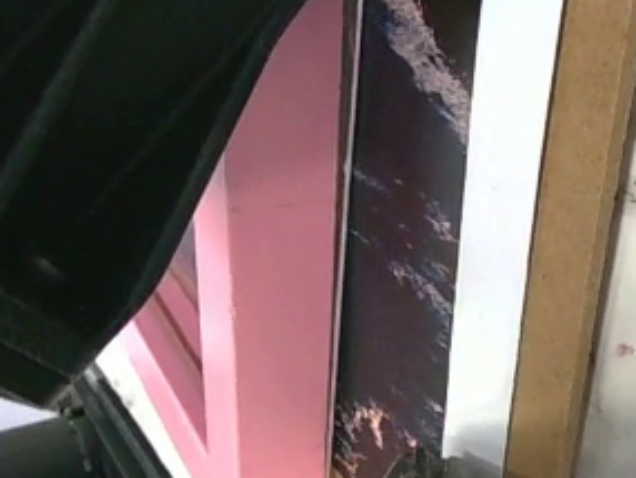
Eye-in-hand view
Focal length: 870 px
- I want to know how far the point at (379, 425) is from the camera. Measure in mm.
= 173
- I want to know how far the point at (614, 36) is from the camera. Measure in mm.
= 98
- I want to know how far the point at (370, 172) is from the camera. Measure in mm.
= 156
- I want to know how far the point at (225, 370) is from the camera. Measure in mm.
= 180
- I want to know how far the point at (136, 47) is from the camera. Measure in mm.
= 117
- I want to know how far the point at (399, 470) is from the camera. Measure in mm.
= 132
